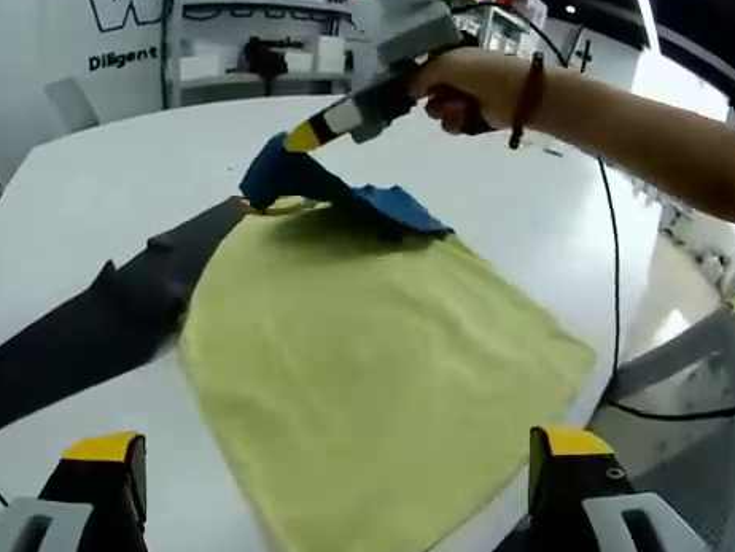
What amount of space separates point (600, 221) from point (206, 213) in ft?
2.763

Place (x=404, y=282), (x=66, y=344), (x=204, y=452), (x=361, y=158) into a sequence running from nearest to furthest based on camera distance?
(x=204, y=452) → (x=66, y=344) → (x=404, y=282) → (x=361, y=158)

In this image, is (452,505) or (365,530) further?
(452,505)

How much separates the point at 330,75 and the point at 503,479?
2.615m

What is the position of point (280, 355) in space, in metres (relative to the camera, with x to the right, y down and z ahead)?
(-0.068, 0.063, 0.258)

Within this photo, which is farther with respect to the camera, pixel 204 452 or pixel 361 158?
pixel 361 158

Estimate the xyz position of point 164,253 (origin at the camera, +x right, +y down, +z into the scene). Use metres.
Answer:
(-0.211, -0.025, 0.307)

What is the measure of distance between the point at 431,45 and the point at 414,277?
23.7 centimetres

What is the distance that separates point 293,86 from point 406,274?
2720 millimetres

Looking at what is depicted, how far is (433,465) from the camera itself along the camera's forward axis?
0.208m

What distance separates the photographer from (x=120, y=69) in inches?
62.30

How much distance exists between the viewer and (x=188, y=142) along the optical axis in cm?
59.7

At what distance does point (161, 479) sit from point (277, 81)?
111.06 inches

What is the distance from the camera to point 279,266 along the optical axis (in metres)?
0.339

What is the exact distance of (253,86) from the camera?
2.201 m

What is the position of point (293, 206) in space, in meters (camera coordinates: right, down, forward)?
(-0.098, -0.094, 0.437)

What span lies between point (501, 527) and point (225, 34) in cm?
297.8

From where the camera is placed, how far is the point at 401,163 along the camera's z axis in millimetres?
653

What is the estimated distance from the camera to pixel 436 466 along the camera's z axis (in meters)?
0.207

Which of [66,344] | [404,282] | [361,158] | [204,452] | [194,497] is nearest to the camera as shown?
[194,497]

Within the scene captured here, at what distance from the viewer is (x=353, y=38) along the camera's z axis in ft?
8.782

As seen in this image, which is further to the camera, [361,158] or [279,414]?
[361,158]

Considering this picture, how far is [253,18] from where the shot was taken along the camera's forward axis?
202.6 cm
